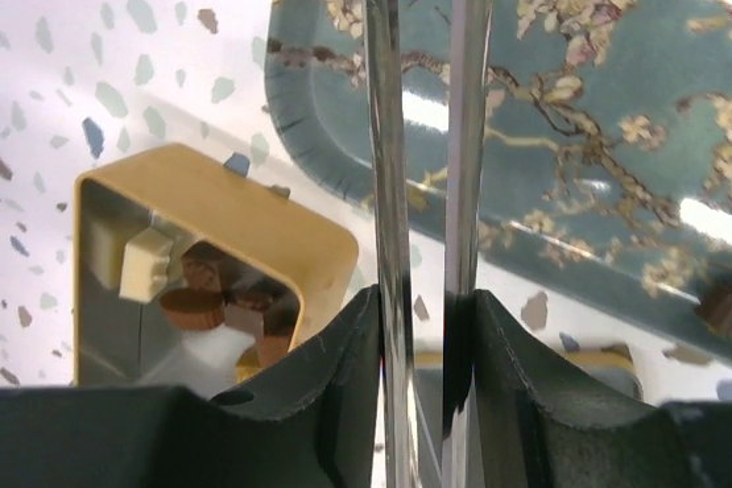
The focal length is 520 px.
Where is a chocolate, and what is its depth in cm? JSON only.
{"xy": [189, 309], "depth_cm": 26.7}
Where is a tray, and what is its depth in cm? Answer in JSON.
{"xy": [664, 148], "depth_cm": 18.1}
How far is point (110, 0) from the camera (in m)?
0.232
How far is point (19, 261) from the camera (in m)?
0.335
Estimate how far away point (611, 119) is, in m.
0.183
